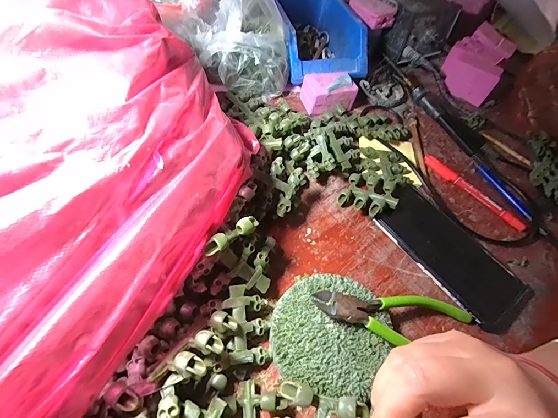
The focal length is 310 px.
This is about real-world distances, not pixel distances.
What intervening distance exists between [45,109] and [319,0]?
49.6 cm

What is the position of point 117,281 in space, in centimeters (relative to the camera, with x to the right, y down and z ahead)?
(-9.2, 4.1, 17.9)

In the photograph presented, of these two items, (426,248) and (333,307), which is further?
(426,248)

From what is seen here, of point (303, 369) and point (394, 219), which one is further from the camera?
point (394, 219)

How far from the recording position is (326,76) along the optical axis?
1.448 feet

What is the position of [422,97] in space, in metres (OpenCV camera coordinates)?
(0.199, -0.155, 0.438)

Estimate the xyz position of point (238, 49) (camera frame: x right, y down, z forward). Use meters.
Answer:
(-0.053, -0.205, 0.406)

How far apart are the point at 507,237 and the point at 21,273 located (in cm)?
44.8

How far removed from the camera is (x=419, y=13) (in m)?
0.475

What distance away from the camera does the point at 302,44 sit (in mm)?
504

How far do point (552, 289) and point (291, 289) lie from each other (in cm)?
29.0

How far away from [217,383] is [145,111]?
20.4 centimetres

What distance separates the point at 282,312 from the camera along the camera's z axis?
27.0 centimetres

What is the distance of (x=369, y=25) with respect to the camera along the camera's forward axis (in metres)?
0.487

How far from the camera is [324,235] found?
0.341 m

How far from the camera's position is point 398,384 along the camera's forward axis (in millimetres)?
165

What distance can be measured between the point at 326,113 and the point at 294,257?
216 mm

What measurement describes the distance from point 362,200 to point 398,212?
4.6 centimetres

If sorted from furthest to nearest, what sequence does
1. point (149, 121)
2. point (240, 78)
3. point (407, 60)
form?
point (407, 60) > point (240, 78) > point (149, 121)

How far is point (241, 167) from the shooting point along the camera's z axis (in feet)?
0.856

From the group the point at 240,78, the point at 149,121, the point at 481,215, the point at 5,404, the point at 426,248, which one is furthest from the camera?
the point at 240,78

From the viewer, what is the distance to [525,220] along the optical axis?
382 mm

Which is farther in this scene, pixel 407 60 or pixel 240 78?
pixel 407 60
